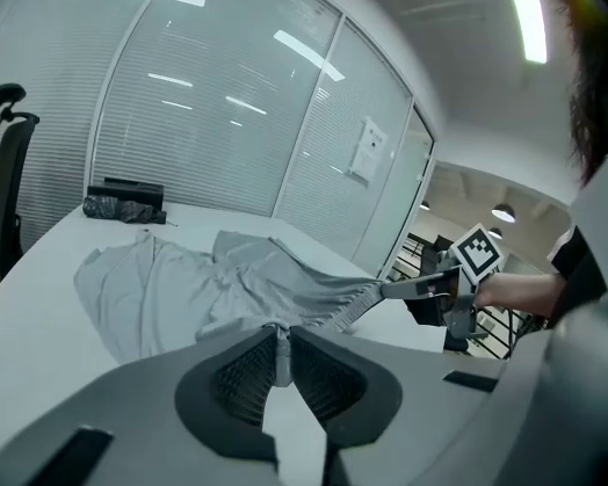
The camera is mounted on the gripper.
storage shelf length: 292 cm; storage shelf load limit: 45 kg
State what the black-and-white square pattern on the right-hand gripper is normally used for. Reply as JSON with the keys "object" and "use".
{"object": "fiducial marker", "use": "letting a camera track position and orientation"}
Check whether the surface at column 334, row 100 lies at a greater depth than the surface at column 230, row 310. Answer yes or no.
Yes
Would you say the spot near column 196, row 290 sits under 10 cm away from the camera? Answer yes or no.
No
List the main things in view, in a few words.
Table, grey garment, grippers, chair, glass partition, ceiling lights
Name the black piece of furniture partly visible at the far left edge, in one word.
Chair
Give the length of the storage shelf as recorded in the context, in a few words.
292 cm
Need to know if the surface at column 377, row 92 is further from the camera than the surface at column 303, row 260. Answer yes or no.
Yes
